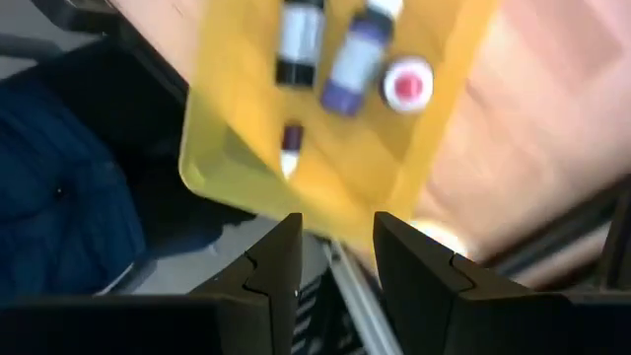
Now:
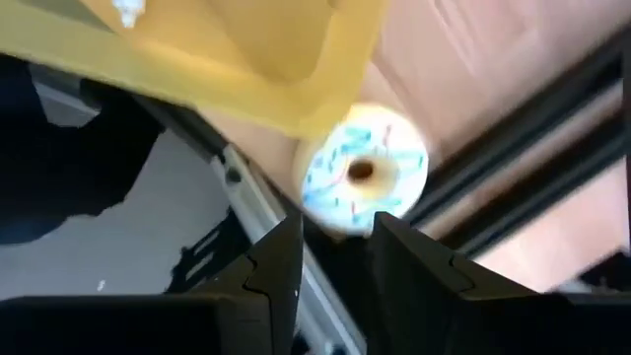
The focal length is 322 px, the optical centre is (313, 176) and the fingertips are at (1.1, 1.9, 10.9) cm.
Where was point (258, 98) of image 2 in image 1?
[356, 215]
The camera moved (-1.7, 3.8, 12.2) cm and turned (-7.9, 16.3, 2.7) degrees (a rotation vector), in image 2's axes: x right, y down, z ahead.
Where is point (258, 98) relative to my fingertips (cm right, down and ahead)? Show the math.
Same point in image 1: (356, 215)
Lens distortion: small
With the camera's turn undone = (356, 215) rotated by (7.9, -16.3, -2.7) degrees = (264, 170)
Parallax in y = 170 − 98 = 72 px
Pixels from centre = 170 − 176 = -6 px
Depth = (focal length × move down − pixels from centre × move ahead) ÷ parallax = (322 × 3.8 − (-6) × 12.2) ÷ 72 = (1223.6 − (-73.2)) ÷ 72 = 1296.8 ÷ 72 = 18.0 cm
Right of the camera = (x − centre x) × depth ÷ focal length = (258 − 313) × 18.0 ÷ 322 = -3.1 cm
Down from the camera = (y − centre y) × depth ÷ focal length = (98 − 176) × 18.0 ÷ 322 = -4.4 cm
Offset = (right, down, depth) − fingertips = (-3.1, -4.4, 18.0) − (1.1, 1.9, 10.9) = (-4.2, -6.3, 7.1) cm
Is that point where the fingertips would close? no
